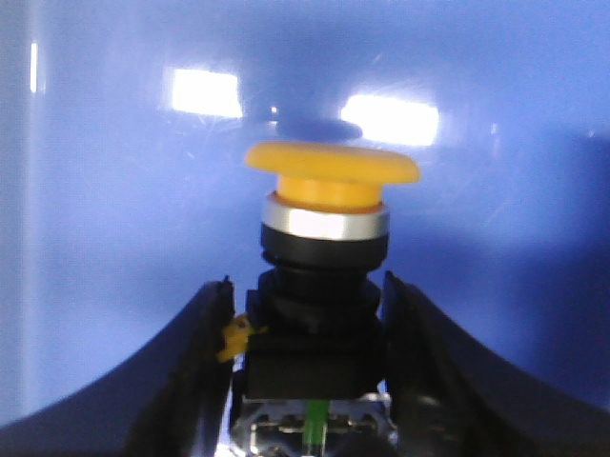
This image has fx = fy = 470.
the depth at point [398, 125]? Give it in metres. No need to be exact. ~0.16 m
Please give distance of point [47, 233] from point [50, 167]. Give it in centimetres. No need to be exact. ~2 cm
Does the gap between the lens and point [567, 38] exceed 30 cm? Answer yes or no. no
